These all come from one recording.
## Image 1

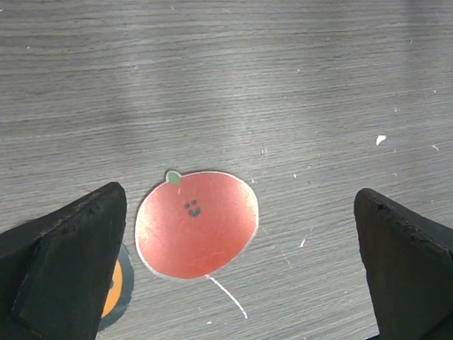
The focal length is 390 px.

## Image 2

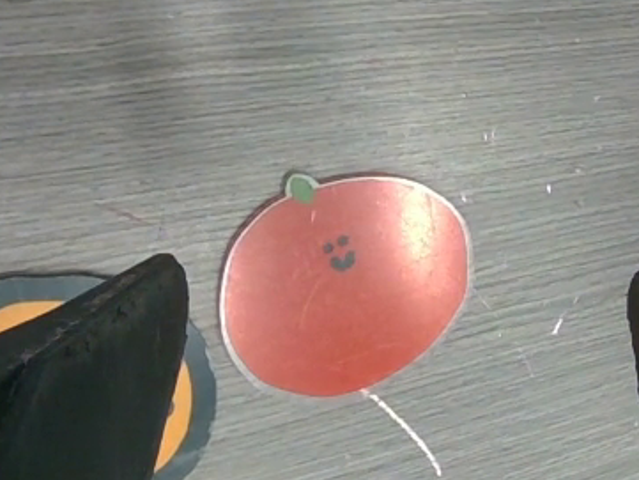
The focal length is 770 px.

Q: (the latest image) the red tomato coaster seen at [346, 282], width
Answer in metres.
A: 0.089 metres
